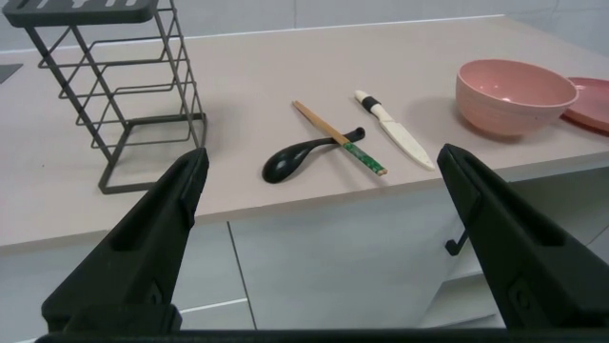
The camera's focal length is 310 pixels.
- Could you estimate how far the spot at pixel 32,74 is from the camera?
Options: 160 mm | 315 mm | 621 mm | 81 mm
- 621 mm
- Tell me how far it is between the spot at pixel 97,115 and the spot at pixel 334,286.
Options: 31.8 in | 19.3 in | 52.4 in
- 19.3 in
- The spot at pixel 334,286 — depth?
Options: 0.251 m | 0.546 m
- 0.546 m
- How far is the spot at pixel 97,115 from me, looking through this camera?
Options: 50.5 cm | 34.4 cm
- 50.5 cm
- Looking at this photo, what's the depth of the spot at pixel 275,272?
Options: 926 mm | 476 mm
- 476 mm
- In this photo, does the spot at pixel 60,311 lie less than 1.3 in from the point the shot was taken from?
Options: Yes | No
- No
